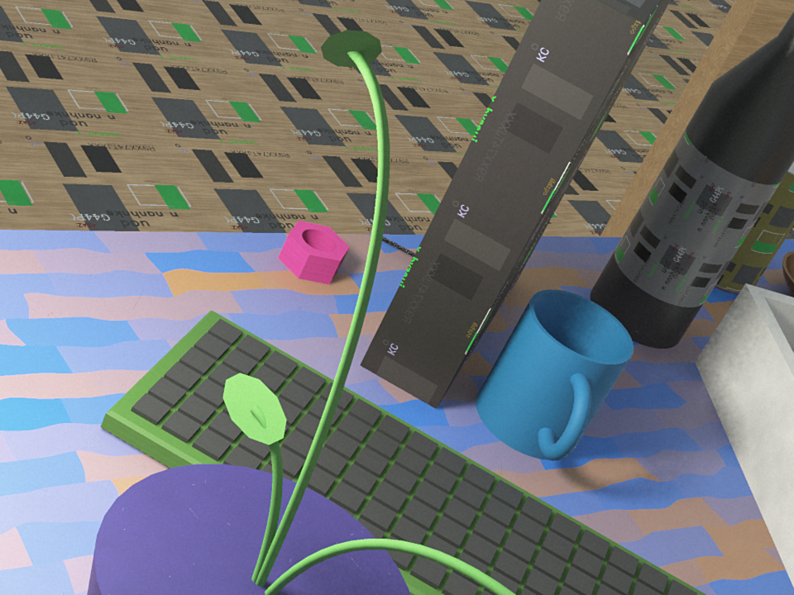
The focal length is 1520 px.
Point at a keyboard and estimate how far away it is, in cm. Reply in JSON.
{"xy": [375, 473], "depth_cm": 84.6}
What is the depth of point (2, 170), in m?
2.604
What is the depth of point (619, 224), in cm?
261.1
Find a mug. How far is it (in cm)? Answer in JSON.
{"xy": [552, 377], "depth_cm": 91.6}
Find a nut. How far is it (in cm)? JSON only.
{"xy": [313, 252], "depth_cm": 99.7}
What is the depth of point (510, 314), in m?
1.075
